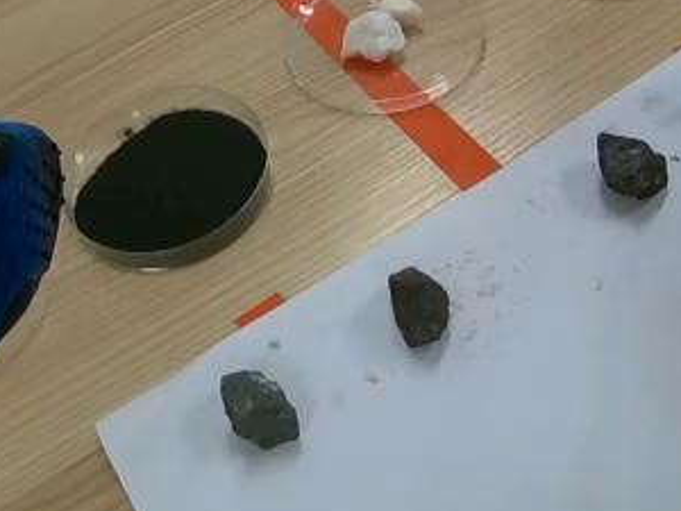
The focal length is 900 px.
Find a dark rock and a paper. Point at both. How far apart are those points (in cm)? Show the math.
Dark rock: at (259, 412), depth ≈ 28.5 cm
Paper: at (623, 487), depth ≈ 27.3 cm
Offset across the image ≈ 11.4 cm
Depth offset = 28.5 − 27.3 = 1.2 cm
Straight-line distance = √(offset across the image² + depth offset²) = √(11.4² + 1.2²) = 11.5 cm
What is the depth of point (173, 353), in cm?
32.4
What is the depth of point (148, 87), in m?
0.41
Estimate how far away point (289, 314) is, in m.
0.33
